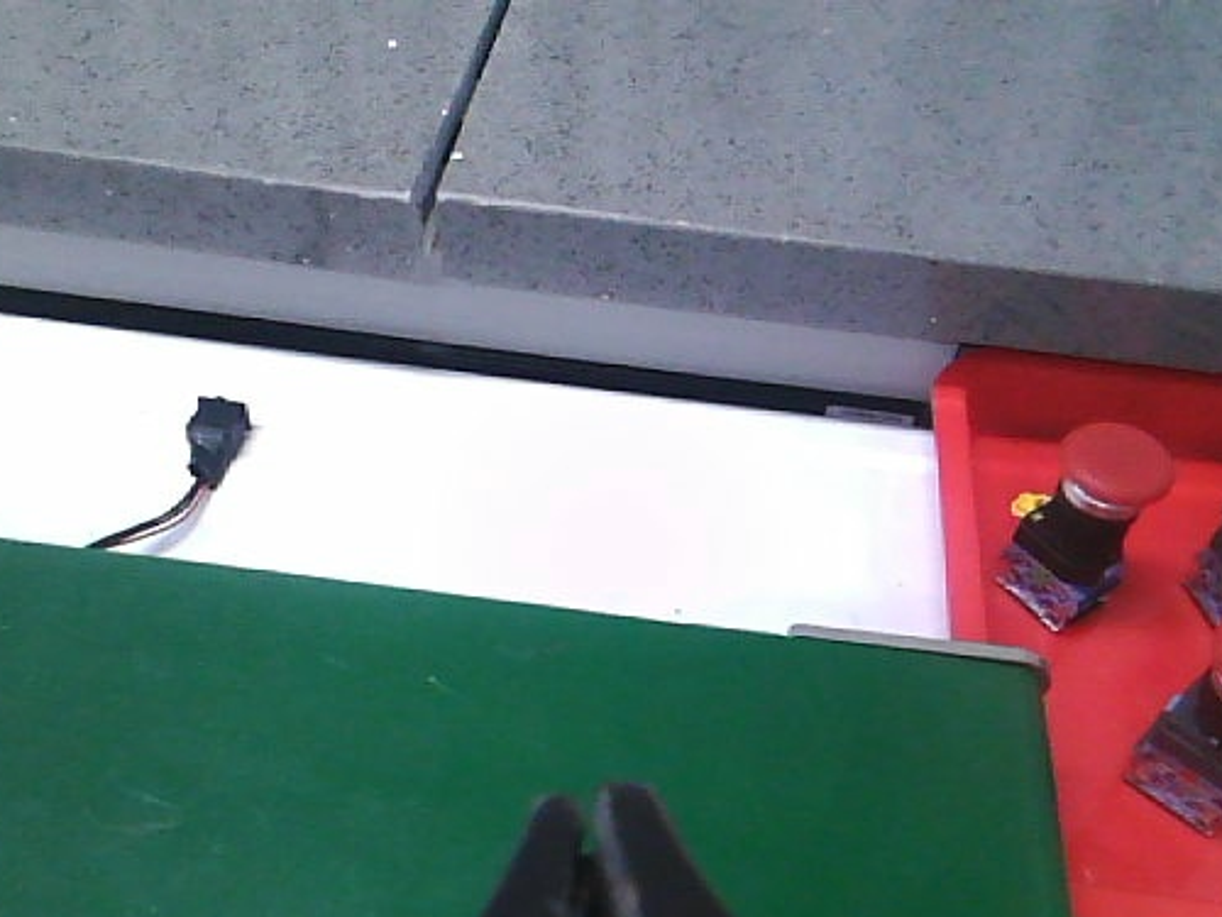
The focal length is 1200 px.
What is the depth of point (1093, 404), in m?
0.50
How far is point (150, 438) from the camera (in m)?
0.51
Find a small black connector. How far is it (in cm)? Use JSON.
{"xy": [216, 429], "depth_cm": 49.2}
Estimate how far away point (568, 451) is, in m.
0.51
